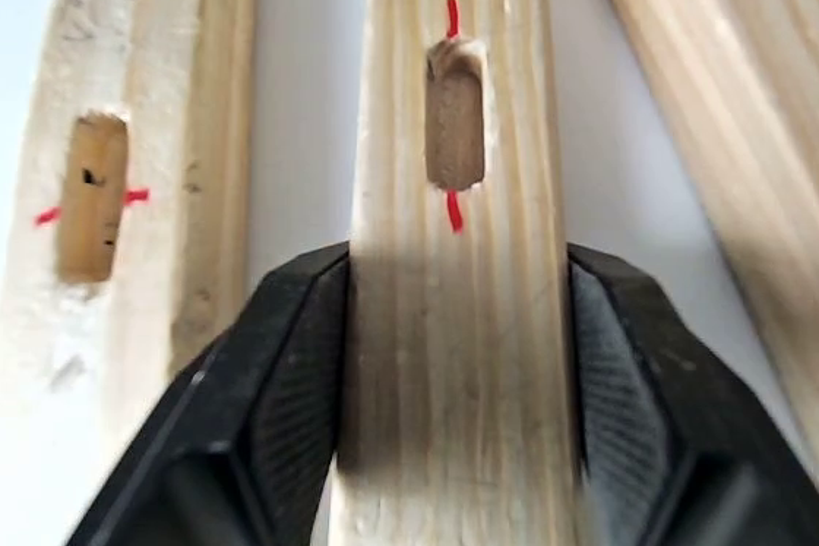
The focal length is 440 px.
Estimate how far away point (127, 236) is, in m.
0.090
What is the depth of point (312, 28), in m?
0.118
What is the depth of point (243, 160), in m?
0.104
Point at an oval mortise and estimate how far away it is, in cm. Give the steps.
Pixel: (97, 167)
Edge pixels: (80, 281), (105, 114)
Size in the image = sqrt((105 - 80)**2 + (281 - 114)**2) = 169 px
True size ~ 3.7 cm
Depth = focal length * true size / size in the image = 440 * 3.7 / 169 = 9.6 cm
